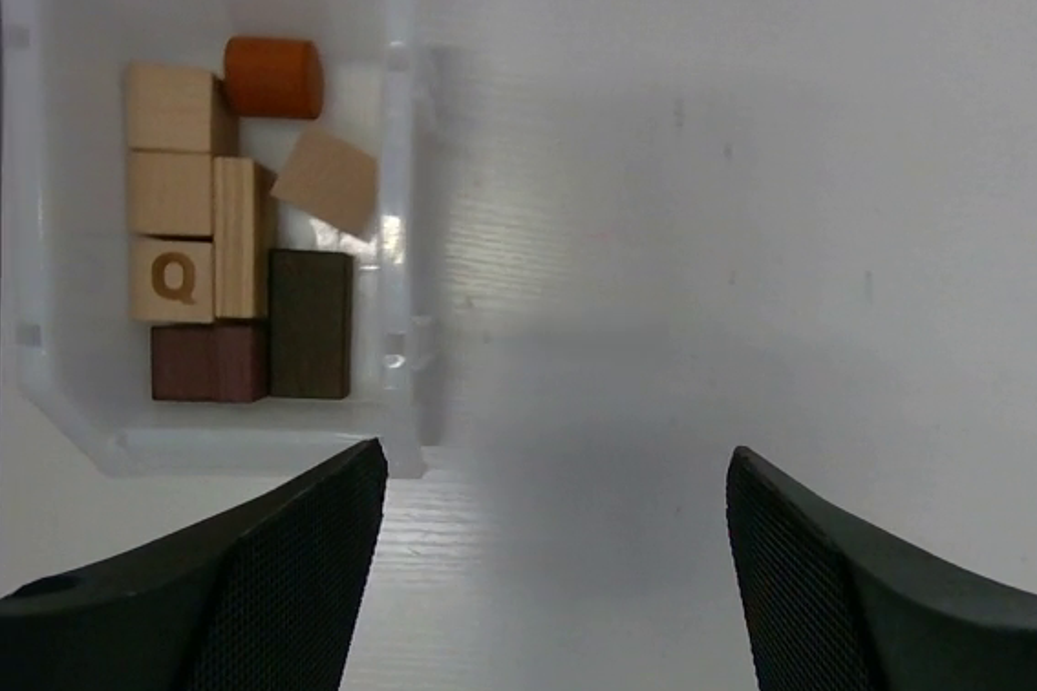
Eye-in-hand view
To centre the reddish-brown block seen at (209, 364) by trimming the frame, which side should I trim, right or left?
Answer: Right.
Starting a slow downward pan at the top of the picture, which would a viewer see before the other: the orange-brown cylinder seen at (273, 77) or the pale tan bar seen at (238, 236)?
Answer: The orange-brown cylinder.
